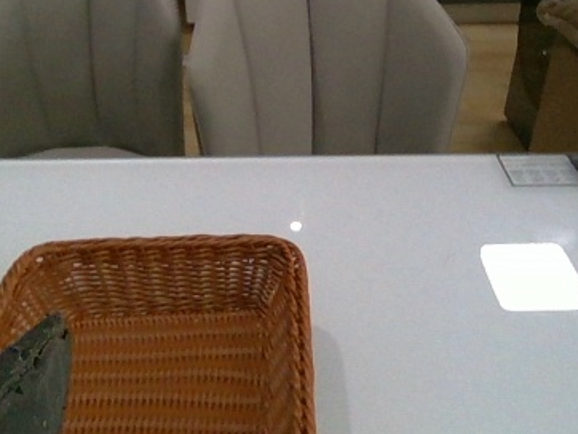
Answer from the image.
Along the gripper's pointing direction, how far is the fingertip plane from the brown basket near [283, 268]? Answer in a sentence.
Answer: Projected onto the approach axis, the distance from the fingertips to the brown basket near [283, 268] comes to 13.9 inches.
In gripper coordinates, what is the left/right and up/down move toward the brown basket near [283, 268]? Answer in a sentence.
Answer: To center the brown basket near [283, 268] on the tool axis, the gripper moves 0.3 inches left and 9.8 inches down.
